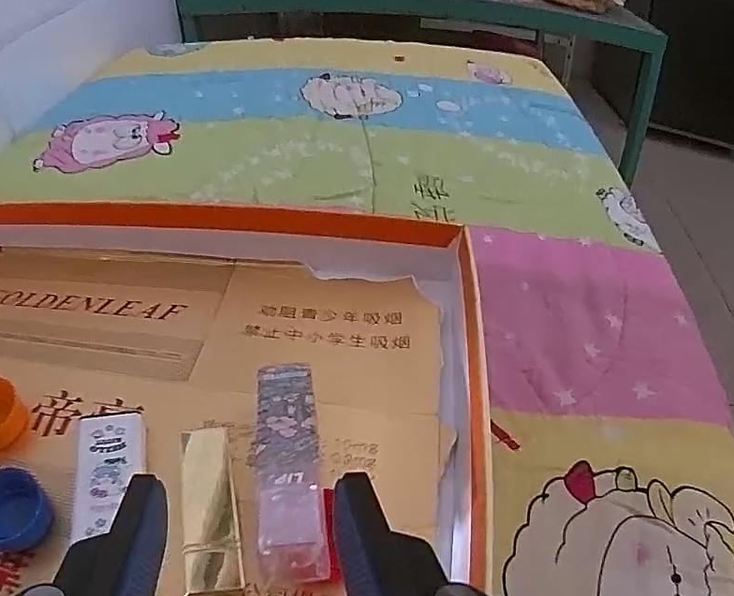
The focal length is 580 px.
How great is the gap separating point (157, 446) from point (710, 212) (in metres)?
1.710

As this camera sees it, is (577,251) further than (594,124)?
No

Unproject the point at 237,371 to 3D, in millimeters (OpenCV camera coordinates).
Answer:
(-53, 30, 231)

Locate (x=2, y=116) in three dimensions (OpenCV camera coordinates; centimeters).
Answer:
(-31.3, -17.0, 41.8)

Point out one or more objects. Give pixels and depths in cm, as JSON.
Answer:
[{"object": "floral box", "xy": [287, 465], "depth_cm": 16.8}]

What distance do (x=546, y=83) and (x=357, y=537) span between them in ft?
1.846

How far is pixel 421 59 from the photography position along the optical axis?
575 millimetres

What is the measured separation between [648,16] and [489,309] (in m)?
1.793

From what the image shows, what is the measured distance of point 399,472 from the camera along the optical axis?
0.663ft

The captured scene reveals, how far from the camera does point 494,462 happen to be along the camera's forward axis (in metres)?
0.213

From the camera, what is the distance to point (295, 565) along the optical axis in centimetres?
15.3

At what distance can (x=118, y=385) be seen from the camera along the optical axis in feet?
0.718

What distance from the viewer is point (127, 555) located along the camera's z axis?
0.079 meters

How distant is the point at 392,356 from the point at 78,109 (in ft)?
1.350

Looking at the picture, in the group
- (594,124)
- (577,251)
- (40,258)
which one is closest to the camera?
(40,258)

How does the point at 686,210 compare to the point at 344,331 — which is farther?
the point at 686,210

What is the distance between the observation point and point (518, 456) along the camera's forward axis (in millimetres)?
216

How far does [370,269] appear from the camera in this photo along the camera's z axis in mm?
282
